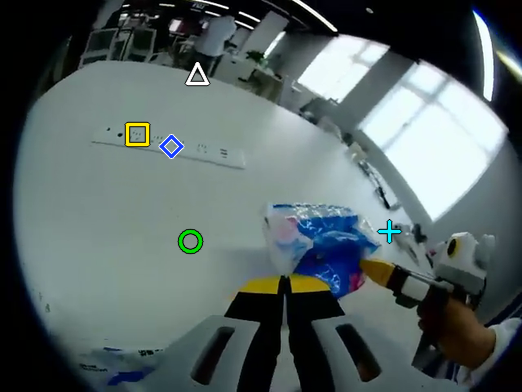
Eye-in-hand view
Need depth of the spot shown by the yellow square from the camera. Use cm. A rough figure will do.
20
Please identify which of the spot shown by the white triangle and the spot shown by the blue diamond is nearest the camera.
spot shown by the blue diamond
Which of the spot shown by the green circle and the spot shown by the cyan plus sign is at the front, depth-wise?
spot shown by the green circle
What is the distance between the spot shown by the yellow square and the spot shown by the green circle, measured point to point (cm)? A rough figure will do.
20
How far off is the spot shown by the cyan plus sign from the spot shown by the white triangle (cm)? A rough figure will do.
104
